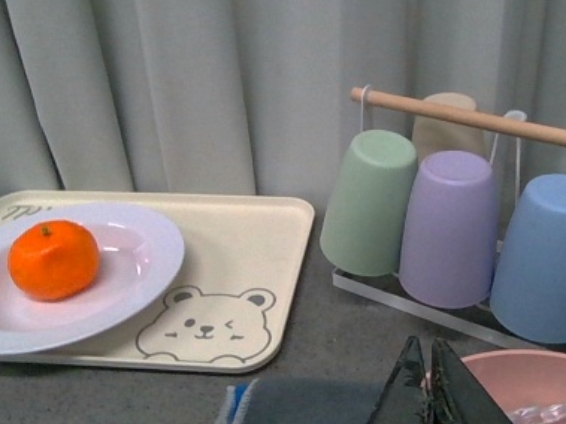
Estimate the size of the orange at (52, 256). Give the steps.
Physical size ≈ 7.0 cm
Edges: (36, 224), (71, 294)
Apparent size = √((71 − 36)² + (294 − 224)²) = 78 px
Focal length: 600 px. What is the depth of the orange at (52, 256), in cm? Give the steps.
Depth = focal length × physical size / apparent size = 600 × 7.0 / 78 = 53.8 cm
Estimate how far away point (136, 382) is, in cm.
47.2
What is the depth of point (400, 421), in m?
0.08
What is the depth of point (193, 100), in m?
0.62
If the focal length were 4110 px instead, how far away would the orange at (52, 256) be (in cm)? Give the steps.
Depth = focal length × physical size / apparent size = 4110 × 7.0 / 78 = 368.8 cm
